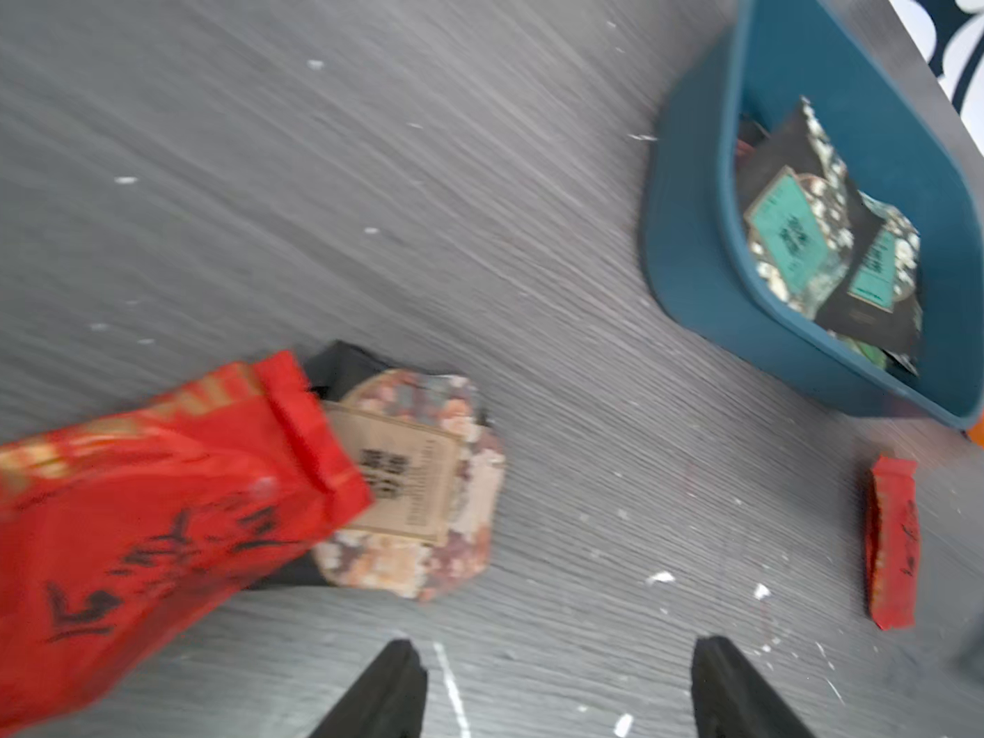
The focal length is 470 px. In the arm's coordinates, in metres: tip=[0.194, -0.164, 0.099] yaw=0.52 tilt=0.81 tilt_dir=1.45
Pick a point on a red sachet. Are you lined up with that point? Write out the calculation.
Red sachet: pixel (86, 521)
Going straight down, the gripper lands at: (424, 592)
Offset right in the picture ≈ -0.085 m
Offset up in the picture ≈ 0.027 m
Picture right, in the arm's axes = (cos(yaw), sin(yaw)) = (cos(0.52), sin(0.52)) = (0.868, 0.497)
Picture up, in the arm's axes = (-sin(yaw), cos(yaw)) = (-0.497, 0.868)
Move = offset right * picture right + offset up * picture up = -0.085 * (0.868, 0.497) + 0.027 * (-0.497, 0.868) = (-0.087, -0.019) m
Goal = tip + move = (0.194, -0.164) + (-0.087, -0.019) = (0.107, -0.183) m
Length of the move = sqrt((-0.087)^2 + (-0.019)^2) = 0.089 m
Lined up (within 0.02 m)? 0.089 >= 0.02, so no
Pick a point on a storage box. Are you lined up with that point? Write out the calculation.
Storage box: pixel (687, 238)
Going straight down, the gripper lands at: (424, 592)
Offset right in the picture ≈ 0.096 m
Offset up in the picture ≈ 0.130 m
Picture right, in the arm's axes = (cos(yaw), sin(yaw)) = (cos(0.52), sin(0.52)) = (0.868, 0.497)
Picture up, in the arm's axes = (-sin(yaw), cos(yaw)) = (-0.497, 0.868)
Move = offset right * picture right + offset up * picture up = 0.096 * (0.868, 0.497) + 0.130 * (-0.497, 0.868) = (0.019, 0.161) m
Goal = tip + move = (0.194, -0.164) + (0.019, 0.161) = (0.213, -0.003) m
Length of the move = sqrt(0.019^2 + 0.161^2) = 0.162 m
Lined up (within 0.02 m)? 0.162 >= 0.02, so no
